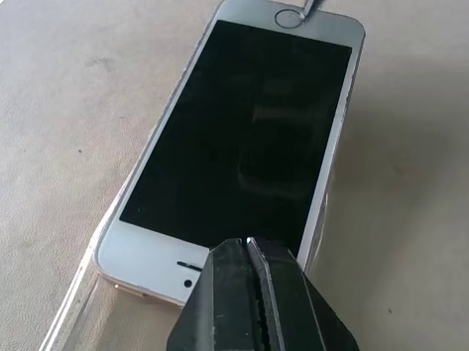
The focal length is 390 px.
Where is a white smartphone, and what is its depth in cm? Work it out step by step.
Pixel: (234, 164)
Endpoints: (153, 133), (329, 177)
Size in the image = sqrt((329 - 153)**2 + (177 - 133)**2) = 181 px
True size ~ 5.8 cm
Distance = focal length * true size / size in the image = 390 * 5.8 / 181 = 12.5 cm
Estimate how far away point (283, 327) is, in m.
0.060
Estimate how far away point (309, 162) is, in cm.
12.2
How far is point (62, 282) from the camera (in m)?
0.121
